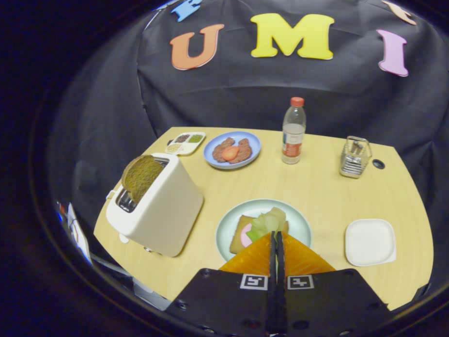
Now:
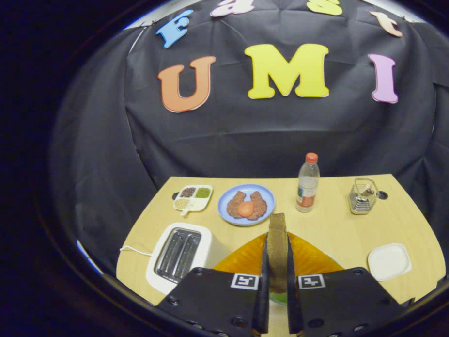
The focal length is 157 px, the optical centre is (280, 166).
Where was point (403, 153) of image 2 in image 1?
[409, 131]
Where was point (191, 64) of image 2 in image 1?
[201, 31]
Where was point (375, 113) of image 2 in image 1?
[381, 82]
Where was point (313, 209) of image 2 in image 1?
[299, 161]
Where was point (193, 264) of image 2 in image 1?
[150, 189]
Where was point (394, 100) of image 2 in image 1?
[404, 73]
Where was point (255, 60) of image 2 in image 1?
[260, 25]
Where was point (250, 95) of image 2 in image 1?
[253, 53]
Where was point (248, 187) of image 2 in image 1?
[238, 134]
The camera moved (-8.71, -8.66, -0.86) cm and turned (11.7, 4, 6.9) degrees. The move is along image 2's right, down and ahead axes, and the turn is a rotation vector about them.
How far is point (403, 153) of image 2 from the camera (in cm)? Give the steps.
Match in image 1: (409, 131)
Lens distortion: too large to triangulate
Depth ≈ 74.7 cm
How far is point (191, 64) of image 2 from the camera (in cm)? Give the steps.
Match in image 1: (201, 31)
Lens distortion: too large to triangulate
Depth ≈ 48.2 cm
